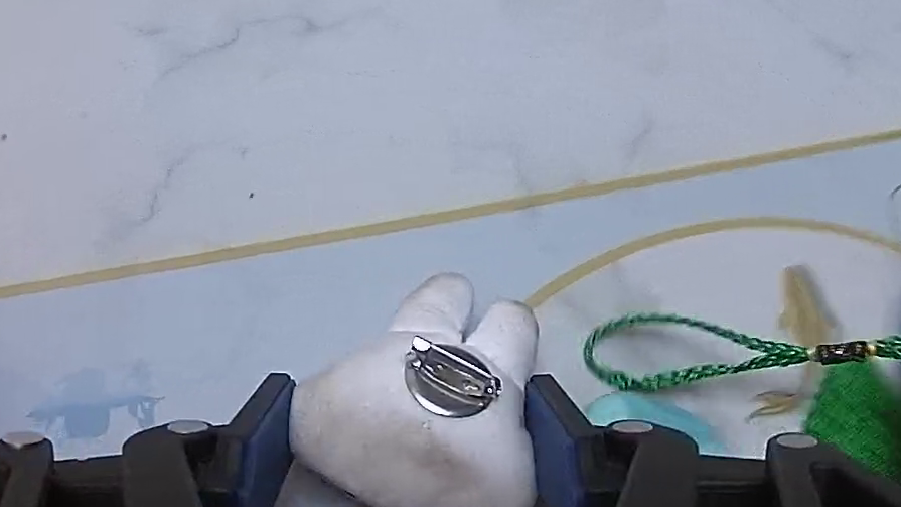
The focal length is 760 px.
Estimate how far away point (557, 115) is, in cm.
23.7
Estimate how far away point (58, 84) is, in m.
0.247
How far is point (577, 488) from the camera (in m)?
0.107
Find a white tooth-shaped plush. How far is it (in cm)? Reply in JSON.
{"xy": [443, 474], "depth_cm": 13.8}
